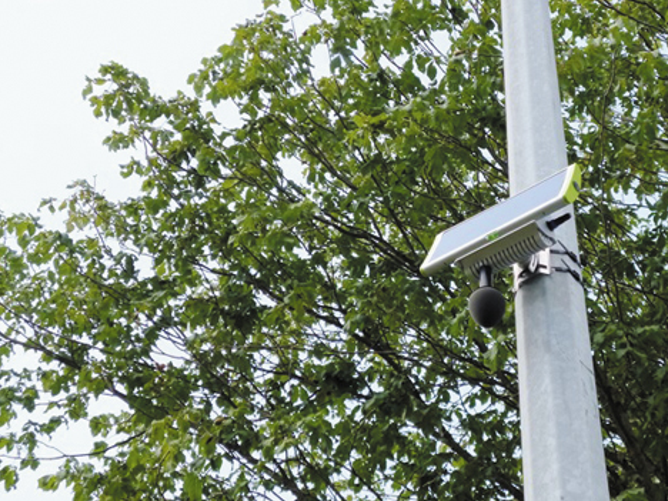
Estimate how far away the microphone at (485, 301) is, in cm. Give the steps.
Opposite edges: (479, 270), (501, 320)
Actual span across the line of sight ~ 15.0 cm
Apparent span = sqrt((501 - 479)**2 + (320 - 270)**2) = 55 px
Focal length ~ 1000 px
Depth = focal length * actual span / apparent span = 1000 * 15.0 / 55 = 272.7 cm
